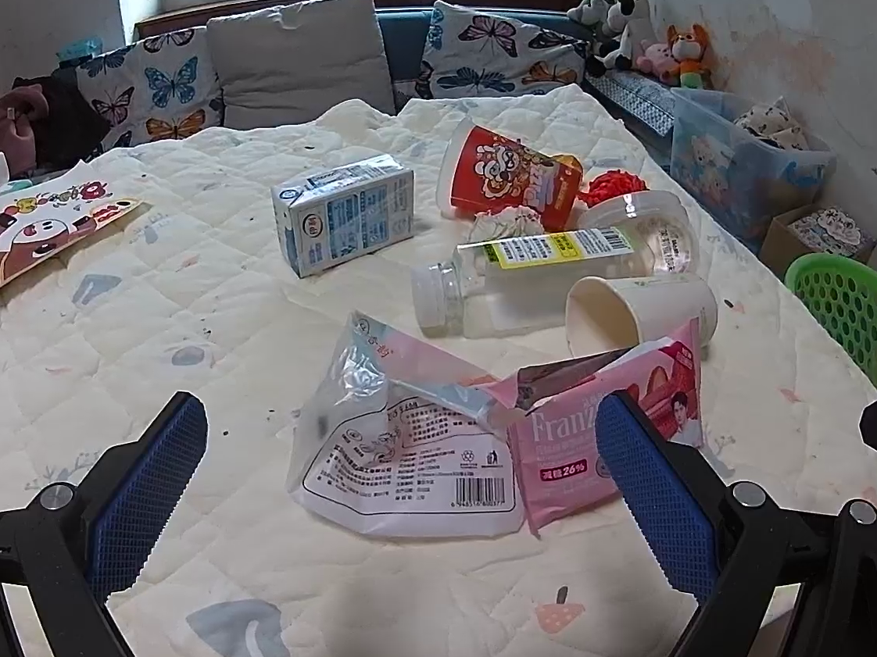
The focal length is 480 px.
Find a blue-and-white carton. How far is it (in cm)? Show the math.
Pixel: (344, 217)
Opposite edges: (335, 168), (360, 256)
Apparent span = sqrt((360 - 335)^2 + (256 - 168)^2) = 91 px
Real span ≈ 7.3 cm
Depth = focal length * real span / apparent span = 480 * 7.3 / 91 = 38.5 cm
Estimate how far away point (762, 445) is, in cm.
21.4
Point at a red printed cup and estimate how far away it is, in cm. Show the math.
Pixel: (506, 181)
Opposite edges: (444, 163), (573, 204)
Apparent span = sqrt((573 - 444)^2 + (204 - 163)^2) = 135 px
Real span ≈ 11.5 cm
Depth = focal length * real span / apparent span = 480 * 11.5 / 135 = 40.9 cm
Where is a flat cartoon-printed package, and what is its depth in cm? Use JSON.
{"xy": [14, 237], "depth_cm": 41.3}
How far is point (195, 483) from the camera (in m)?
0.224
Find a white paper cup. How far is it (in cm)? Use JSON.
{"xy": [641, 309], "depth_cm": 23.5}
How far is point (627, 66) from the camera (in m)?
1.473
